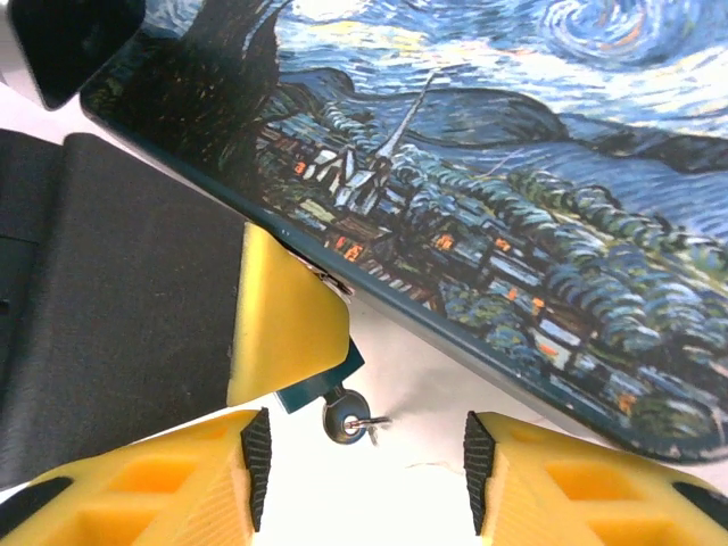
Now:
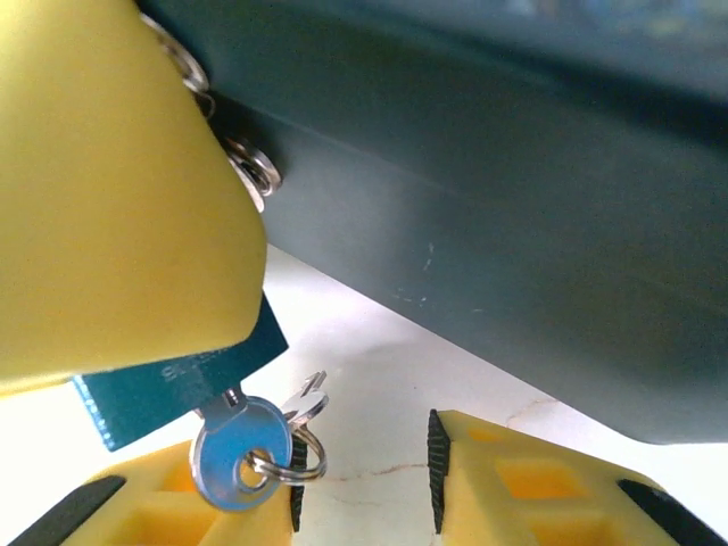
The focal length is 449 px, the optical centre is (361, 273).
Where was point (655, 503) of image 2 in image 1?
on the gripper
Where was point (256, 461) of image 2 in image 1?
moved
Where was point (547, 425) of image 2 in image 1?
hidden
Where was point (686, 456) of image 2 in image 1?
hidden
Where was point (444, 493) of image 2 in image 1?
on the gripper
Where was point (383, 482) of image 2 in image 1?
[408, 474]
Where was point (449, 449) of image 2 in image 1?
on the gripper
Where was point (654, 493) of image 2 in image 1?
on the gripper
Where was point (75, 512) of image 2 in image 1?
on the gripper
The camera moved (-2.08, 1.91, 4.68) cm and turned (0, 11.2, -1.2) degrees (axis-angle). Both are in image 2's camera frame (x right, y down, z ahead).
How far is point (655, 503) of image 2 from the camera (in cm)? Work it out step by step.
Match in image 1: it moves with the camera, so can't triangulate
Depth ≈ 5.9 cm
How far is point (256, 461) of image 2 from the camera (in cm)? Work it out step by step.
Match in image 1: it moved, so can't triangulate
Depth ≈ 6.5 cm
